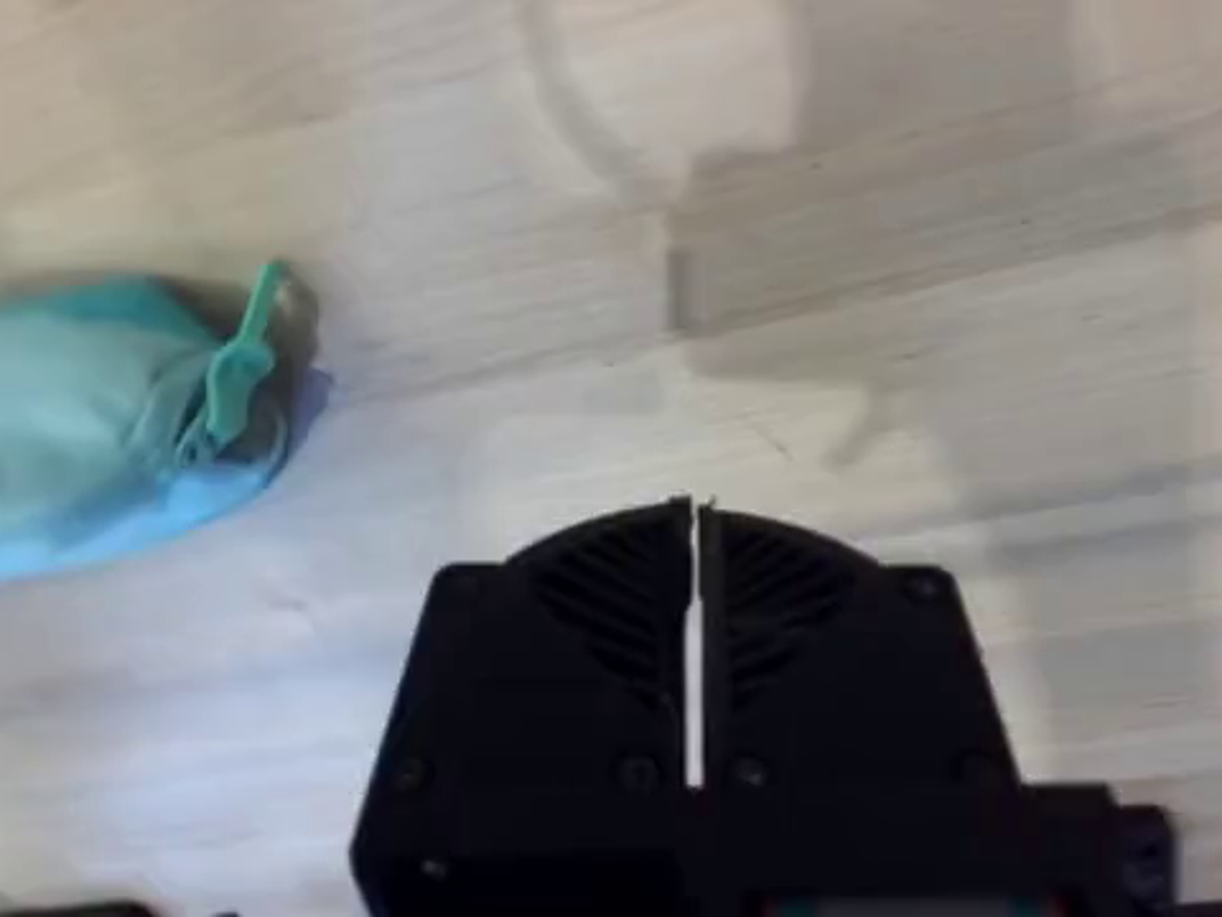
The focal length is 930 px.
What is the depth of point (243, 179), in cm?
27.7
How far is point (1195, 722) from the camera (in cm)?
35.9
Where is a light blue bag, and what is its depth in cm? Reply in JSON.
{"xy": [72, 424], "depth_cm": 25.2}
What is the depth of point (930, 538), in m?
0.324
